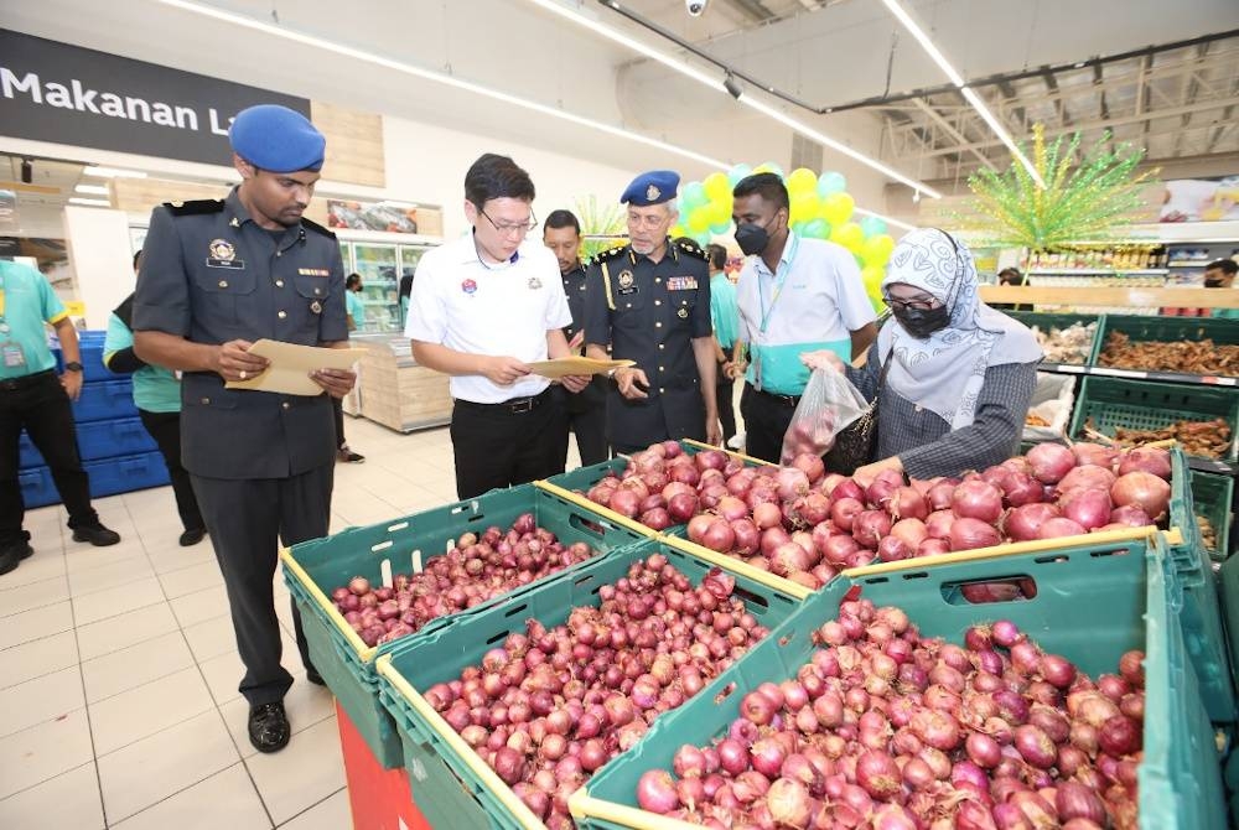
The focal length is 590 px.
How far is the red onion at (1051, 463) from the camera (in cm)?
134.7
